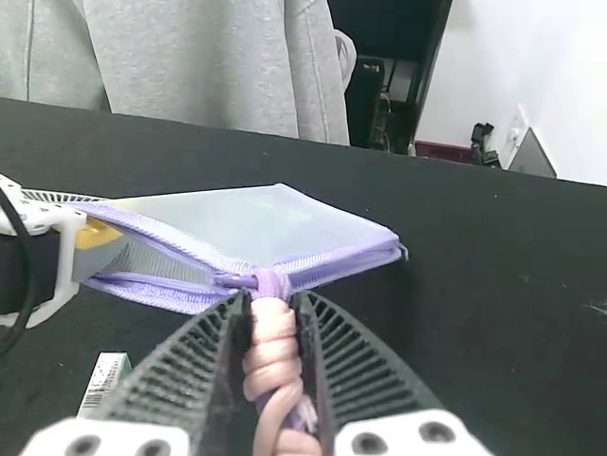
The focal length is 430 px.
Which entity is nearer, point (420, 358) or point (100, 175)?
point (420, 358)

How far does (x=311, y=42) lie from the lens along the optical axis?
0.644 meters

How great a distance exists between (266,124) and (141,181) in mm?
283

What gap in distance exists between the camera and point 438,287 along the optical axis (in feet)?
1.072

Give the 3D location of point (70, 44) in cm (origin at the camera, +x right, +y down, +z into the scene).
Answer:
(-39.8, -30.4, 70.8)

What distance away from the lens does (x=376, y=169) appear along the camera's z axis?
45.3 centimetres

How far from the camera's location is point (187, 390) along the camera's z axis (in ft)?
0.298

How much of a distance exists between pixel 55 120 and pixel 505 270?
21.18 inches

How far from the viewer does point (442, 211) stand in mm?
400

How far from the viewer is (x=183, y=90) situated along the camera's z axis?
27.45 inches

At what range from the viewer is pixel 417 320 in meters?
0.303

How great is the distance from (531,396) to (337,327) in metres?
0.204

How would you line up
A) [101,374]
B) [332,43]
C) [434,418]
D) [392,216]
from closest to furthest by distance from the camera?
[434,418], [101,374], [392,216], [332,43]

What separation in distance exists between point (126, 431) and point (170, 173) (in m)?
0.401

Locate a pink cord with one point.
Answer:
[270, 356]

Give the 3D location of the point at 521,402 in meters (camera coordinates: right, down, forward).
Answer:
(0.125, 0.104, 0.256)

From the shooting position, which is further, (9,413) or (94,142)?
(94,142)

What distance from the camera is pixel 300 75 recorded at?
66.1 cm
